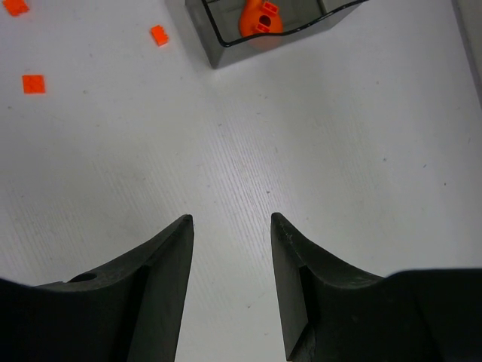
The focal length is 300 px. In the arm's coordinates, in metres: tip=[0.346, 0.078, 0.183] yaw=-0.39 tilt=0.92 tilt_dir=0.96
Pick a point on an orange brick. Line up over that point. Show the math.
Orange brick: at (34, 83)
Where the gripper would land: (194, 205)
Error right in the image: about -0.143 m
Error up in the image: about 0.113 m
Image right, in the arm's axes = (cos(yaw), sin(yaw)) = (cos(-0.39), sin(-0.39)) = (0.925, -0.380)
Image up, in the arm's axes = (-sin(yaw), cos(yaw)) = (0.380, 0.925)
Move = error right * image right + error up * image up = -0.143 * (0.925, -0.380) + 0.113 * (0.380, 0.925) = (-0.089, 0.159) m
Target = tip + move = (0.346, 0.078) + (-0.089, 0.159) = (0.257, 0.237) m
Length of the move = sqrt((-0.089)^2 + 0.159^2) = 0.182 m
Lined up already (within 0.02 m)? 0.182 >= 0.02, so no
